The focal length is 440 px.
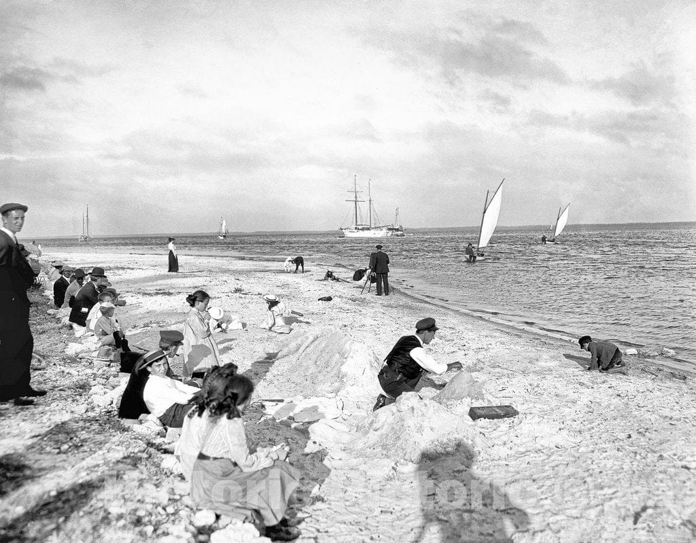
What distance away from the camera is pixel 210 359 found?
6.19m

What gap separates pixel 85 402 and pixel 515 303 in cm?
1425

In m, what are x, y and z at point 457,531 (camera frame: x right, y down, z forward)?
(0.85, 2.02, 3.43)

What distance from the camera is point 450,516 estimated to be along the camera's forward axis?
11.8 feet

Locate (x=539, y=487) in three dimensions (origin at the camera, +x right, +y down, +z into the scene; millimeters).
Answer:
(1717, 1940, 3959)

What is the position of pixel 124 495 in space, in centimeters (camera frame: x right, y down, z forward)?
(-174, 174, 343)

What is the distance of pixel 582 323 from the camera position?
12461 mm

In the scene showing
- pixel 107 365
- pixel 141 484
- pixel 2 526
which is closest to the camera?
pixel 2 526

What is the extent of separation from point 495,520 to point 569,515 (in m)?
0.61

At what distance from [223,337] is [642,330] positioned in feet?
34.7

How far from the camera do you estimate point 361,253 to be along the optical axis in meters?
48.9

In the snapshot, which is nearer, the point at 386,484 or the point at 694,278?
the point at 386,484

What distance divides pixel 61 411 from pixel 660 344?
37.4 feet

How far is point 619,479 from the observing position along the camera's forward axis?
4.00m

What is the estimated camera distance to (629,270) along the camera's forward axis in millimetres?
26078

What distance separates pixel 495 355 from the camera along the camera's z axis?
8.55m

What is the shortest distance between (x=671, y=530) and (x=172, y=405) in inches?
178

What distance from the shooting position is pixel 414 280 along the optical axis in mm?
24062

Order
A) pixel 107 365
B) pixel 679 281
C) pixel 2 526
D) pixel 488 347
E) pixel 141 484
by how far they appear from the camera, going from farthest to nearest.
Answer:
pixel 679 281 > pixel 488 347 > pixel 107 365 > pixel 141 484 > pixel 2 526

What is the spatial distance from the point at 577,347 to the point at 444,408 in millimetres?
5881

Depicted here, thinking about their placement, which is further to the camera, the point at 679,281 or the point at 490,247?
the point at 490,247

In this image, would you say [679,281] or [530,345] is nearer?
[530,345]

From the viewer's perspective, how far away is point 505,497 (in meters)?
3.85
